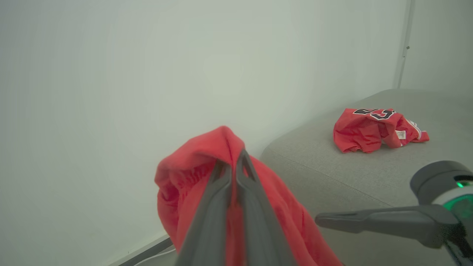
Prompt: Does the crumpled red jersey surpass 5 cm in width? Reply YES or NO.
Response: YES

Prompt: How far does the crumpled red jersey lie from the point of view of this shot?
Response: ~45.4 cm

